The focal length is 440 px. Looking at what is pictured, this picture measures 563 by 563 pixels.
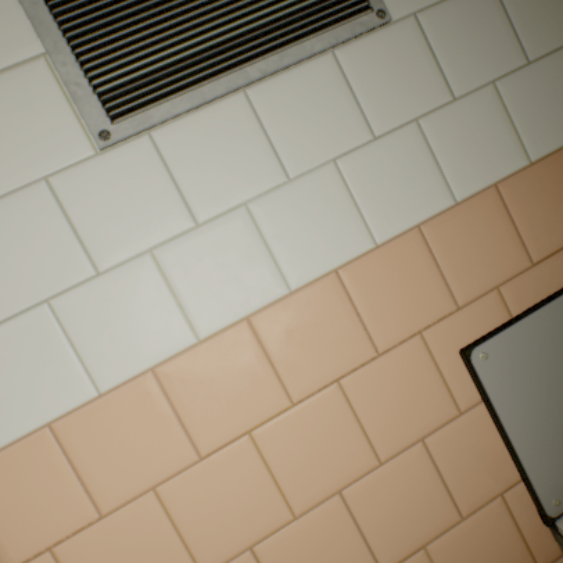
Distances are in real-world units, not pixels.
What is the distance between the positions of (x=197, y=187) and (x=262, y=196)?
157 mm

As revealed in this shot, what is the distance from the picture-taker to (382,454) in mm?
1152

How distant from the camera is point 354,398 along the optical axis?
3.73 feet

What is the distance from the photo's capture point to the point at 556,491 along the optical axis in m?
1.19

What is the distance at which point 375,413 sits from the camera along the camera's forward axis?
114 centimetres

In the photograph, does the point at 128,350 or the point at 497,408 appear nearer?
the point at 128,350

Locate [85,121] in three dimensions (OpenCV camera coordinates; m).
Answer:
(-0.44, -0.37, 1.04)

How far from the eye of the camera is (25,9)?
3.32 ft

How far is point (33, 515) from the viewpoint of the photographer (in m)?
1.08

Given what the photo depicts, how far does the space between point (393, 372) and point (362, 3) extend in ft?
3.12

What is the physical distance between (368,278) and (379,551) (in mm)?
701

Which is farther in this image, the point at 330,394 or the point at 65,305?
the point at 330,394

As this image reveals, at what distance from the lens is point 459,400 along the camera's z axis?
117 cm

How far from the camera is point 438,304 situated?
1.15 meters

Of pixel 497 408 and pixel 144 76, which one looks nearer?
pixel 144 76

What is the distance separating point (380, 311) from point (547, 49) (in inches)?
34.3

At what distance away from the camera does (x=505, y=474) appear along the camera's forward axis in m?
1.19

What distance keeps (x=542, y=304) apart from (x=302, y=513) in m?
0.83

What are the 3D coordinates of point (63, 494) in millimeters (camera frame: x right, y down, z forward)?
(-488, 479, 1084)

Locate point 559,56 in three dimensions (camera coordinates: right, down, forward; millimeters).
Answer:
(783, -634, 1149)

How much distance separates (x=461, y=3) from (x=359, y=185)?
1.88 ft
